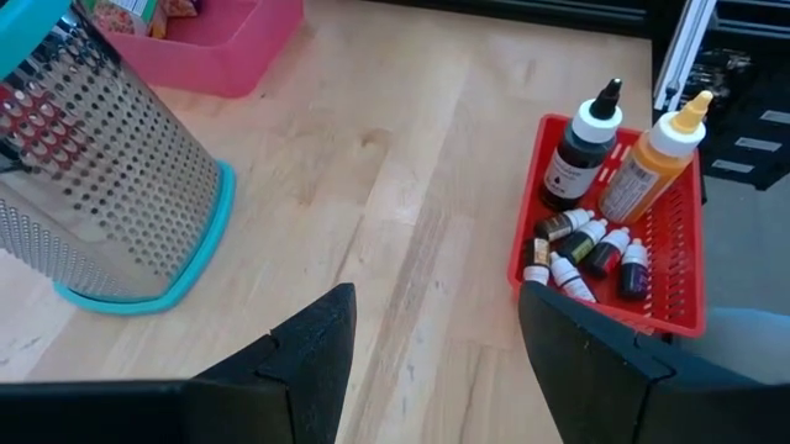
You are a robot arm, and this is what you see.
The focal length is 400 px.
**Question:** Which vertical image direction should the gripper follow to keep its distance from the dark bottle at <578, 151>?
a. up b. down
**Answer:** b

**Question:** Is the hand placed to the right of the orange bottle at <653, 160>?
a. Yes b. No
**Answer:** b

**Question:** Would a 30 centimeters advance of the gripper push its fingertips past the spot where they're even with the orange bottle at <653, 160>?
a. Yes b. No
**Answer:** a

